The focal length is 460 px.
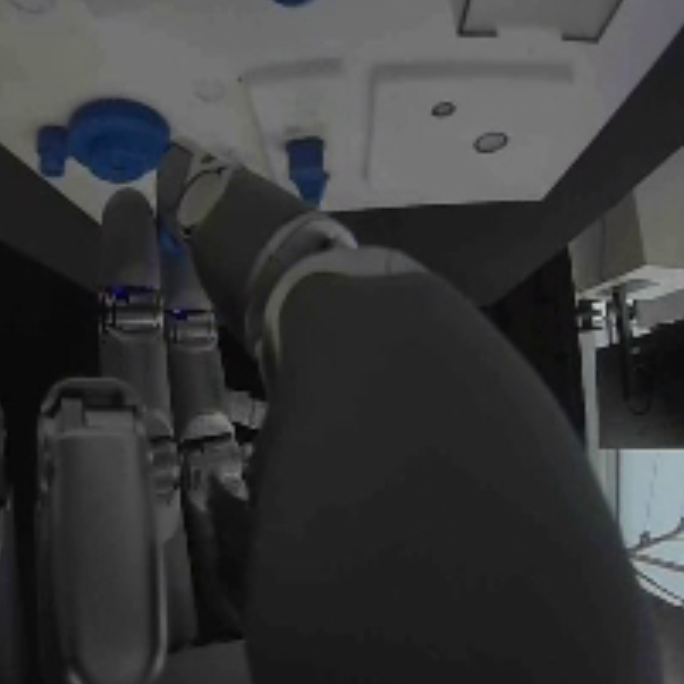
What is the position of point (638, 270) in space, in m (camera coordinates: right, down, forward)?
(1.005, -0.198, 1.396)

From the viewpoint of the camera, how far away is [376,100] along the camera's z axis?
23.9 cm

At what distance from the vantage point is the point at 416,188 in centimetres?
34.2

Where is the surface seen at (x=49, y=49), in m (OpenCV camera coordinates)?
(-0.130, -0.112, 0.168)

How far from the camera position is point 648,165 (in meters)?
0.334

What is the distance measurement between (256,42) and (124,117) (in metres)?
0.080

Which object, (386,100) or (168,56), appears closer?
(168,56)

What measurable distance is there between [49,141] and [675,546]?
444.9 cm

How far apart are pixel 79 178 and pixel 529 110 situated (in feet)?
0.966

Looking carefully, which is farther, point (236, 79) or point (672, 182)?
point (672, 182)

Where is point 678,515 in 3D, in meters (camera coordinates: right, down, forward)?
(2.819, 1.085, 3.180)

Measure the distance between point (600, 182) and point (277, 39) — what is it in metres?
0.304

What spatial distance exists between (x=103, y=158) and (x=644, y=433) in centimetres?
188.3

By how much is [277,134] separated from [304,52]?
2.33 inches

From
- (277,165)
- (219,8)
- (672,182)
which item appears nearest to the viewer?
(219,8)

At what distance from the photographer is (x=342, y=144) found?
27.9 cm

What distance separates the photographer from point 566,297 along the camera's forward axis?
140.4 centimetres

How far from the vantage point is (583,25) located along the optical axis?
168 millimetres

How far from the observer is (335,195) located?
34.1cm

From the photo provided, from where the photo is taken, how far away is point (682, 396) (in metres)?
1.418

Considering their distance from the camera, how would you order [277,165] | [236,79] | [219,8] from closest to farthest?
[219,8] < [236,79] < [277,165]

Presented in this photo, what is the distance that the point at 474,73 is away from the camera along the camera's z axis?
223 mm

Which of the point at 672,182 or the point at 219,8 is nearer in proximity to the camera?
the point at 219,8
